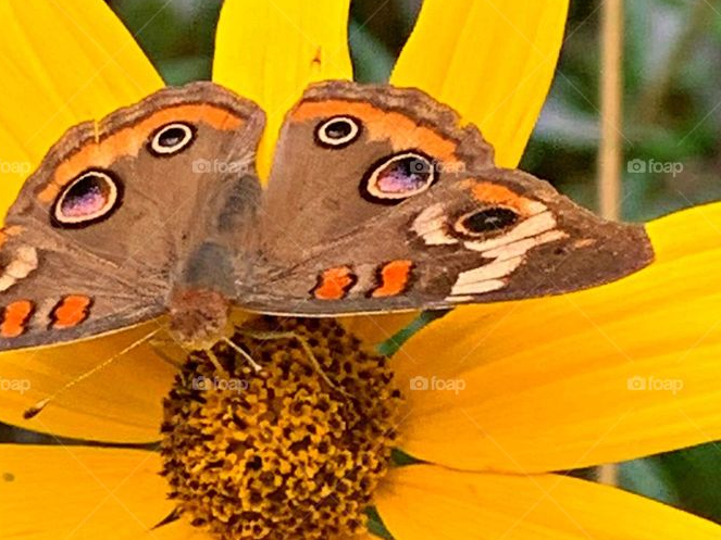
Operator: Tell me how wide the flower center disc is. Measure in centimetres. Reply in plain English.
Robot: To grasp the flower center disc, the gripper must open about 1.4 cm.
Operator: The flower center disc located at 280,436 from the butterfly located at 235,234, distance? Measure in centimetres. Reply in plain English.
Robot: The 3D distance between the flower center disc located at 280,436 and the butterfly located at 235,234 comes to 1.2 cm.
